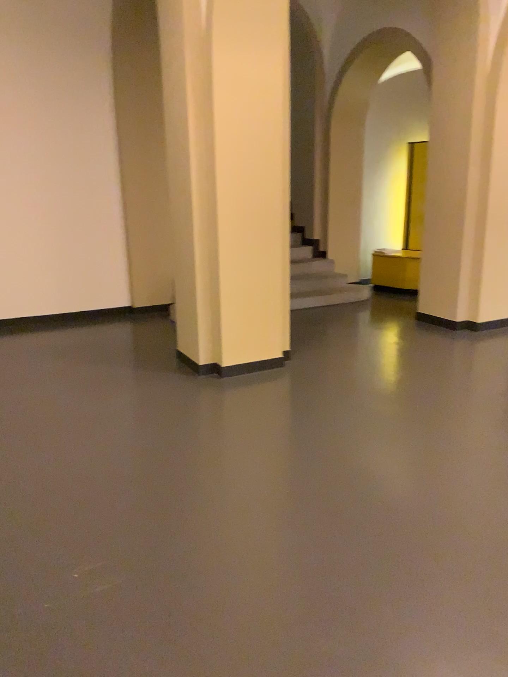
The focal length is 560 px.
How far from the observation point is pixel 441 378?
166 inches

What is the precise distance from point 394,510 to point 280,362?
2162 mm

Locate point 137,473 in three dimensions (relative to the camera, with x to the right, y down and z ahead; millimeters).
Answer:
(-588, 726, 2873)

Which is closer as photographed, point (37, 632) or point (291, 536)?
point (37, 632)

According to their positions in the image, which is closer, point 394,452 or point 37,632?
point 37,632

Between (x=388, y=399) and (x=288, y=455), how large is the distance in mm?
1081

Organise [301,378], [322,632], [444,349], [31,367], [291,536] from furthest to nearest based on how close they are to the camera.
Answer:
1. [444,349]
2. [31,367]
3. [301,378]
4. [291,536]
5. [322,632]

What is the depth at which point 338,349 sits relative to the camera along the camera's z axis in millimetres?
4977

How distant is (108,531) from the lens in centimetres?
239

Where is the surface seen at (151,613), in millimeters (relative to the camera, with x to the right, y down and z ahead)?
(-349, 967, 1928)

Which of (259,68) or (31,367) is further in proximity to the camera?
(31,367)

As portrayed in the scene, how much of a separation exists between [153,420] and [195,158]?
1.87 m

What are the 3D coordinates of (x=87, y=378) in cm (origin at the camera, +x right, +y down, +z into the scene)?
(-127, 36, 432)

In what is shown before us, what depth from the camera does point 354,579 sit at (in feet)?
6.88

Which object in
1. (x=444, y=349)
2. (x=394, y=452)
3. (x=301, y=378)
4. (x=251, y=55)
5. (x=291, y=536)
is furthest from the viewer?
(x=444, y=349)

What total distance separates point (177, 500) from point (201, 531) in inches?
11.1

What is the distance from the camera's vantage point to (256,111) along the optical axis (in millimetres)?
3938

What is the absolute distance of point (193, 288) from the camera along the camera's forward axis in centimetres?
435

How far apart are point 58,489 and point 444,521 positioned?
5.90ft

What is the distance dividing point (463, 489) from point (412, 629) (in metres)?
1.00

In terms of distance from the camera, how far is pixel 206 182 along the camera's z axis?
4.00 meters

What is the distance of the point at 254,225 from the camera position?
4.14 m

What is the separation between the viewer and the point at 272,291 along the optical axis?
4355 millimetres
